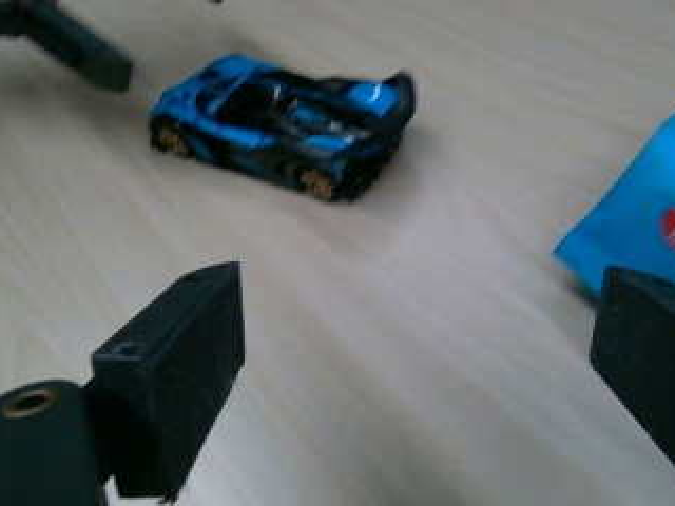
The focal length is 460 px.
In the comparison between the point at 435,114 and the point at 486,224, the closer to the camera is the point at 486,224.
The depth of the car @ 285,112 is 0.224 m.
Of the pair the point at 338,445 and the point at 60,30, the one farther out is the point at 60,30.
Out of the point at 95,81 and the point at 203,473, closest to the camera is the point at 203,473.
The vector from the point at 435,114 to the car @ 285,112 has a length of 0.084 m.
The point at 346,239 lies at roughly 0.206 m from the camera.
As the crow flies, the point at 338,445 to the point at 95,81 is 0.181 m.
